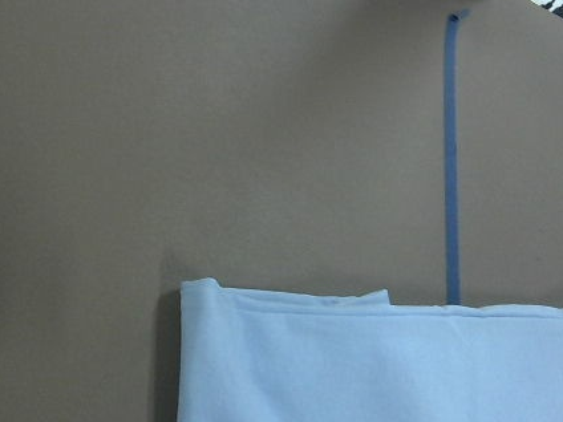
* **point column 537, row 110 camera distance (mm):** 456
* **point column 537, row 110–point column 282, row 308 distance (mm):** 269
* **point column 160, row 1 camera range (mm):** 311
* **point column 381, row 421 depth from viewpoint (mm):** 309
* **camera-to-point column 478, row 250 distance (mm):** 381
